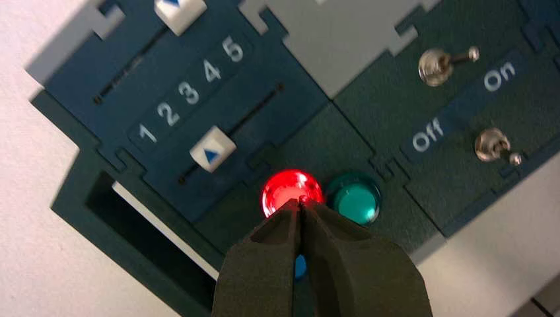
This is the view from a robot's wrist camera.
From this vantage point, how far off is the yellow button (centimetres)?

I don't see a yellow button.

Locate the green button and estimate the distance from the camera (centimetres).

x=354, y=199, 14.7 centimetres

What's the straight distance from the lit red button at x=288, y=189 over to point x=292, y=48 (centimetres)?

About 6.9 centimetres apart.

